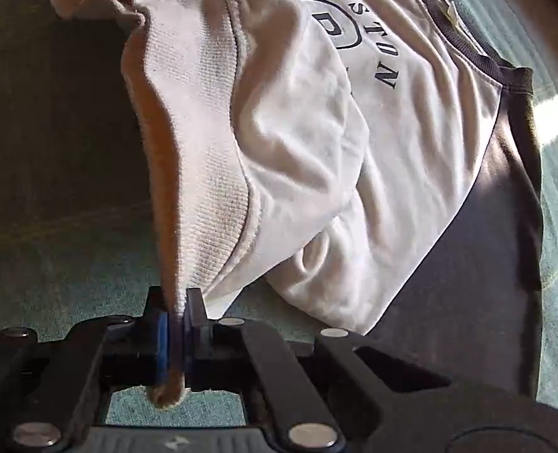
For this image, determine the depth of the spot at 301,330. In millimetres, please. 278 mm
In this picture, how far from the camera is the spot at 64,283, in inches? 9.4 in
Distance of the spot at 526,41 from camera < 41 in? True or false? True
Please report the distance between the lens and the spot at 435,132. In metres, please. 0.339 m
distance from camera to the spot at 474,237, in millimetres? 338 mm
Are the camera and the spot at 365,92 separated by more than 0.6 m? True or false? False
